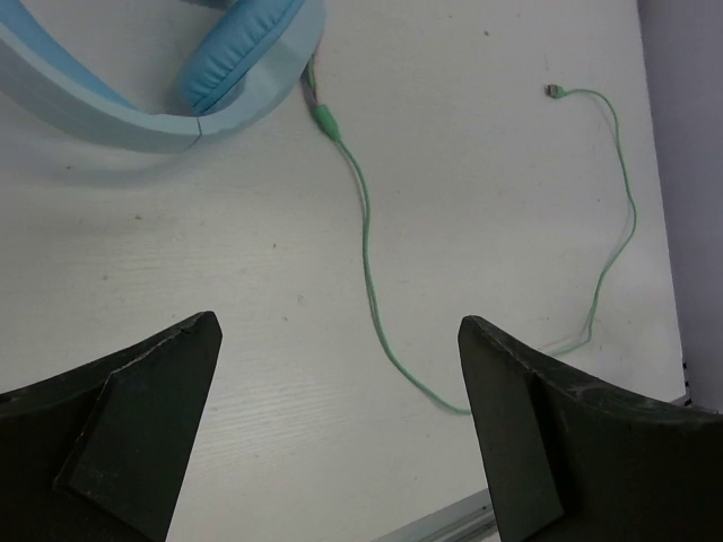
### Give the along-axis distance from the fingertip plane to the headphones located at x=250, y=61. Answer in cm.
16.5

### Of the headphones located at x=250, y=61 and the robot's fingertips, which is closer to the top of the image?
the headphones located at x=250, y=61

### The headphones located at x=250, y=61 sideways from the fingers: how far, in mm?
53 left

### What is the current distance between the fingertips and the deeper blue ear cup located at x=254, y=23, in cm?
18.5

